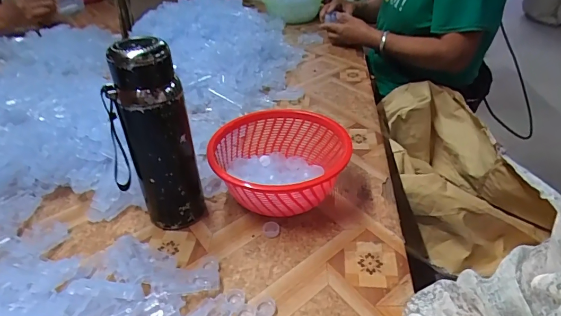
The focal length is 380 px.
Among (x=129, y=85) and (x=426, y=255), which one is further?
(x=426, y=255)

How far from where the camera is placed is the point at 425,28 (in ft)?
3.015

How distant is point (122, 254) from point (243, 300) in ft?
0.478

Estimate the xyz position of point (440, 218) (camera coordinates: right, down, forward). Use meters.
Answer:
(0.300, 0.114, 0.721)

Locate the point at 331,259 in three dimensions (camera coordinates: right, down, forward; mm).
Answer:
(58, 117, 444)

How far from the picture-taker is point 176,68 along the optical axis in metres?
0.757

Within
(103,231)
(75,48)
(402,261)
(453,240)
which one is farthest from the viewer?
(75,48)

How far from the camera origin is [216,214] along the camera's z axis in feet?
1.674

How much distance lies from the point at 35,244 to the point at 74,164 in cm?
13.3

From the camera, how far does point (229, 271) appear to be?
0.435 m

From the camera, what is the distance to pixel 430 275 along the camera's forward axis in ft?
2.459

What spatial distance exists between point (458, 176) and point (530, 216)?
19.9cm

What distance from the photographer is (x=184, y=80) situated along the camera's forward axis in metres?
0.747

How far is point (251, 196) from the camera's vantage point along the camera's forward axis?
1.500ft

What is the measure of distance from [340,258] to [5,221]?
425mm

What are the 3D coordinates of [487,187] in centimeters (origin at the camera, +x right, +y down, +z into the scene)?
(46.6, 6.6, 86.8)

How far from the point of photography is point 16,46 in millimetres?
1025

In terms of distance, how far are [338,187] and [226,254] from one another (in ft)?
0.608

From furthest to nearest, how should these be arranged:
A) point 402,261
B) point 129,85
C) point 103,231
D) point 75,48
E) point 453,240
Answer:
point 75,48 → point 453,240 → point 103,231 → point 402,261 → point 129,85

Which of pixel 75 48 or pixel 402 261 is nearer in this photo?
pixel 402 261

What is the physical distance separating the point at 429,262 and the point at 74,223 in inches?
25.10

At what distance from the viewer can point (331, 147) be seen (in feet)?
1.796
